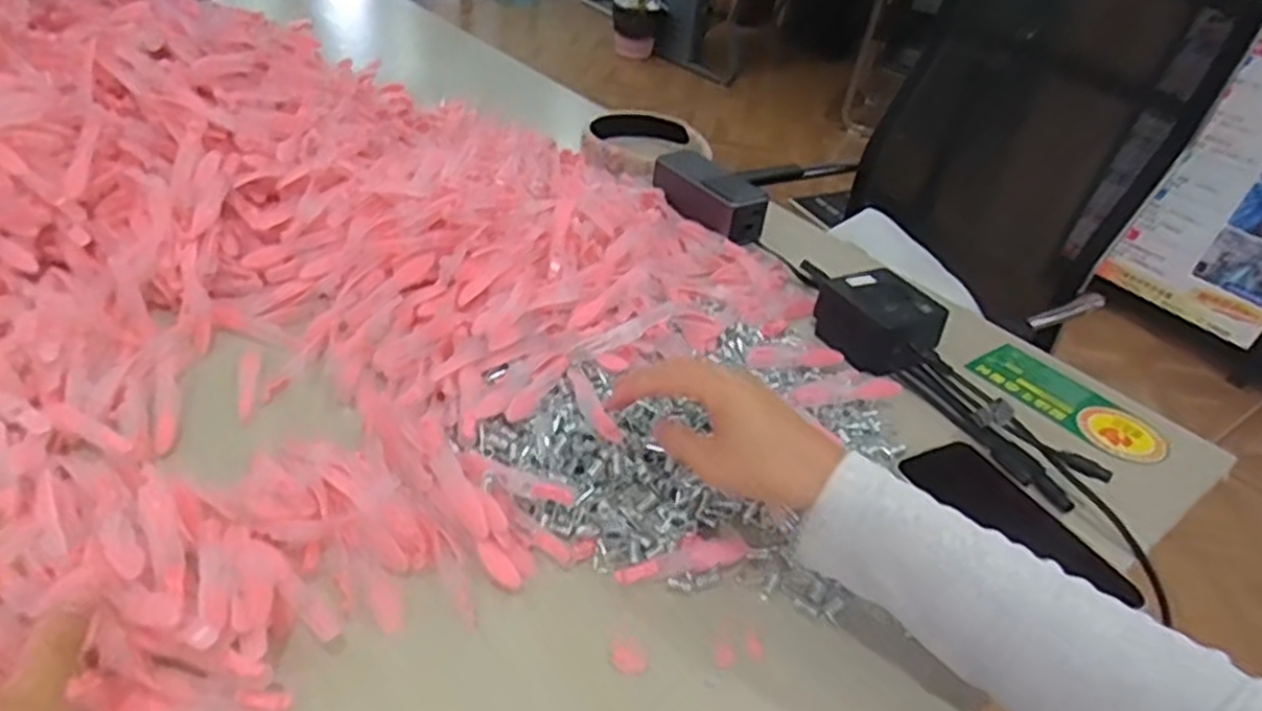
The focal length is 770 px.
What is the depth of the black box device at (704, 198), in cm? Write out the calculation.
Edges: (654, 163), (763, 224)
Physical size ≈ 12.7 cm
Apparent size = √((763 − 654)² + (224 − 163)²) = 125 px
Depth = focal length × physical size / apparent size = 770 × 12.7 / 125 = 78.2 cm
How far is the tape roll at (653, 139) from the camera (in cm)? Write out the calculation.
Edges: (581, 148), (711, 148)
Physical size ≈ 15.3 cm
Apparent size = 711 − 581 = 130 px
Depth = focal length × physical size / apparent size = 770 × 15.3 / 130 = 90.6 cm
